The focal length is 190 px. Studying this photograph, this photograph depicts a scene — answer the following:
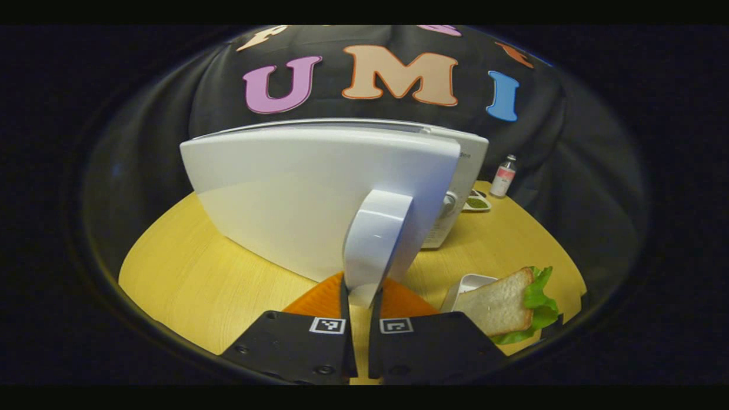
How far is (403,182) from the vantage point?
9.1cm

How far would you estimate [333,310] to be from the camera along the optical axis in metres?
0.085

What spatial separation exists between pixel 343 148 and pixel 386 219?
1.78 inches

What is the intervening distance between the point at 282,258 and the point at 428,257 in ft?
0.768

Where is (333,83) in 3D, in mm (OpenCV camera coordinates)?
(-92, -421, 453)

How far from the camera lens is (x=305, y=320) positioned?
6.8cm

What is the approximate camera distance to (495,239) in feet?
1.105

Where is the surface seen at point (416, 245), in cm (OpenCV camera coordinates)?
(3.5, 3.0, 11.9)

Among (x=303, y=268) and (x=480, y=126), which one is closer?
(x=303, y=268)

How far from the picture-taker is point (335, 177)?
0.341 ft

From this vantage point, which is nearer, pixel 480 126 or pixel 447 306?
pixel 447 306

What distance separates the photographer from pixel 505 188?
0.498m

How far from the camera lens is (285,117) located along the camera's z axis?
0.529m

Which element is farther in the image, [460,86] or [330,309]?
[460,86]

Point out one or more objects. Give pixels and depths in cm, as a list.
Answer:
- small white dish (466, 285): 23.3 cm
- microwave door (317, 193): 11.6 cm

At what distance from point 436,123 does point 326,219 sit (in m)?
0.548

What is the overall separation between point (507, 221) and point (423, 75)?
21.16 inches

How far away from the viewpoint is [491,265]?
0.271 meters
